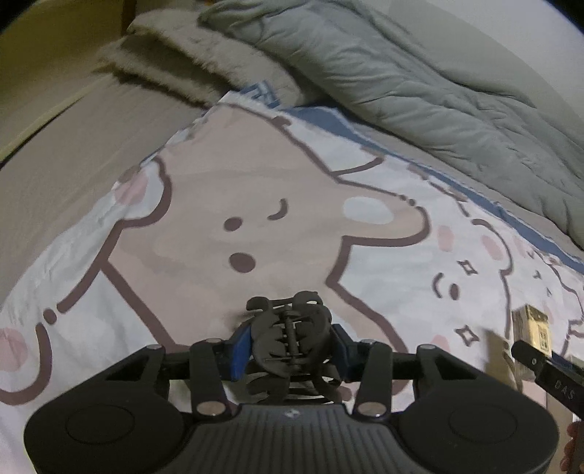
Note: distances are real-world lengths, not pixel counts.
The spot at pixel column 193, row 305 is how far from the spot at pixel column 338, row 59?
Just about 19.3 inches.
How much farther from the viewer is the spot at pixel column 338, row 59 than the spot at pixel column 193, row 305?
About 7.3 inches.
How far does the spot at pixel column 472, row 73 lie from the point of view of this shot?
About 22.7 inches.
